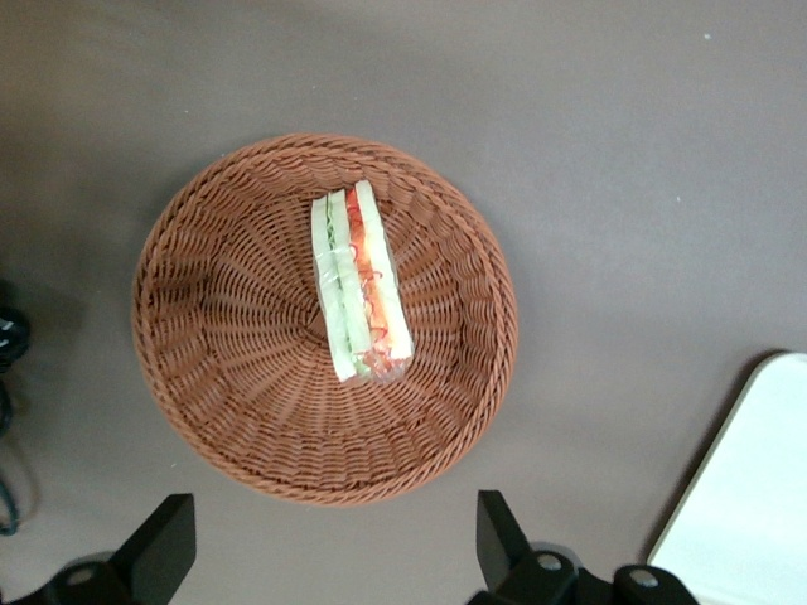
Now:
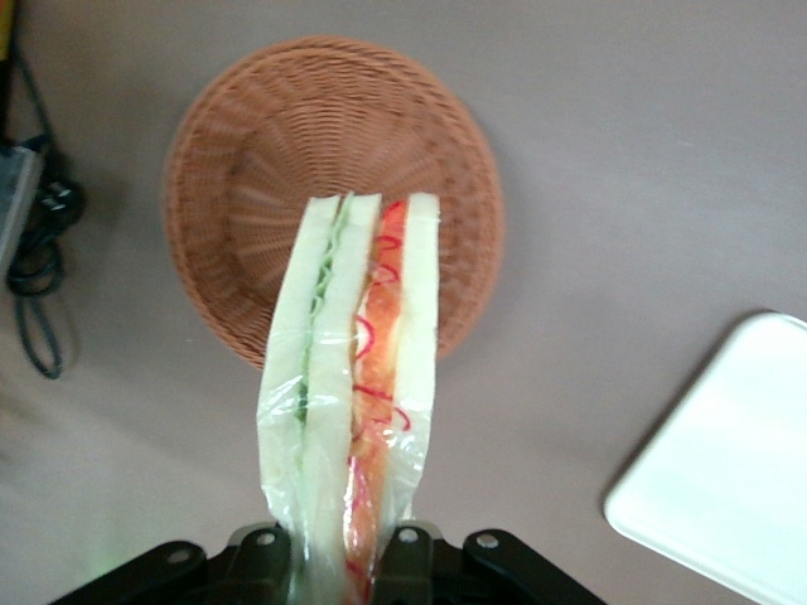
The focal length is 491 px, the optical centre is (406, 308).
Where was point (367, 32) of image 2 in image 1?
[340, 119]
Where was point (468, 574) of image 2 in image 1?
on the gripper
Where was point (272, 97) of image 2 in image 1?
[246, 199]
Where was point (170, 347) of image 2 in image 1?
[151, 476]
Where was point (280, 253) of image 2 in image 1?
[269, 362]
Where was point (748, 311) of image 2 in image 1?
[761, 354]
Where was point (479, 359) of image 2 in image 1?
[498, 440]
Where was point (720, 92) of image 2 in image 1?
[704, 147]
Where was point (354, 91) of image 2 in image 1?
[336, 183]
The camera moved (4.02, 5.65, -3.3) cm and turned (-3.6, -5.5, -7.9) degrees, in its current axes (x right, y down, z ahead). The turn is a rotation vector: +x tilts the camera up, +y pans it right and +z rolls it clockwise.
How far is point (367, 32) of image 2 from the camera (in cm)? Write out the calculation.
Match in image 1: (340, 119)
Lens distortion: small
With the camera's turn undone = (340, 119) rotated by (3.6, 5.5, 7.9) degrees = (415, 80)
Disparity in x = 415 - 367 = 48 px
Pixels from centre = 415 - 406 = 9 px
Depth = (focal length * move right - pixels from centre * move ahead) / disparity = (491 * 4.02 - 9 * (-3.3)) / 48 = (1973.82 - (-29.7)) / 48 = 2003.52 / 48 = 41.7 cm
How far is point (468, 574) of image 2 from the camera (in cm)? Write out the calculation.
Match in image 1: it moves with the camera, so can't triangulate
Depth ~ 10.4 cm
